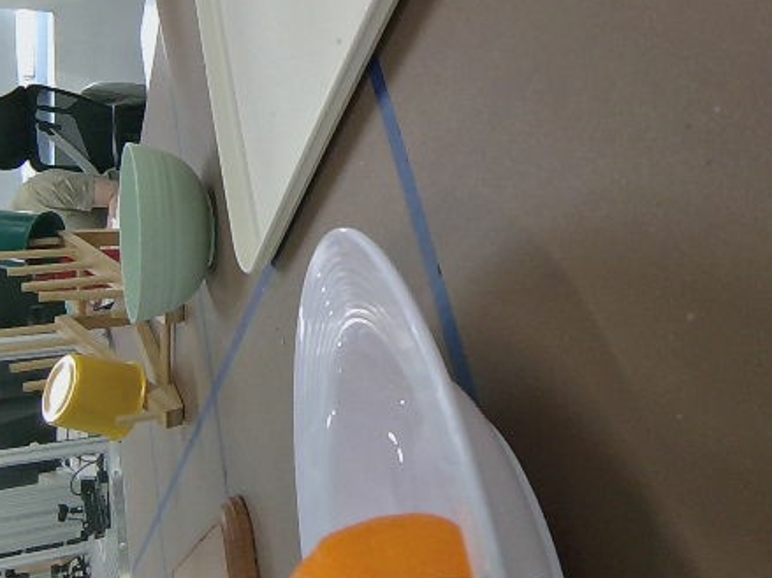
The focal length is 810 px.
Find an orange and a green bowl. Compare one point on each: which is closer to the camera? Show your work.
Orange: pixel (382, 563), depth ≈ 18.4 cm
Green bowl: pixel (167, 232), depth ≈ 56.1 cm
Comparison: 18.4 < 56.1
Closer to the camera: orange
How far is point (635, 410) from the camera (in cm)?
18.5
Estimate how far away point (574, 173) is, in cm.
20.4
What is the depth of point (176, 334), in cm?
78.3
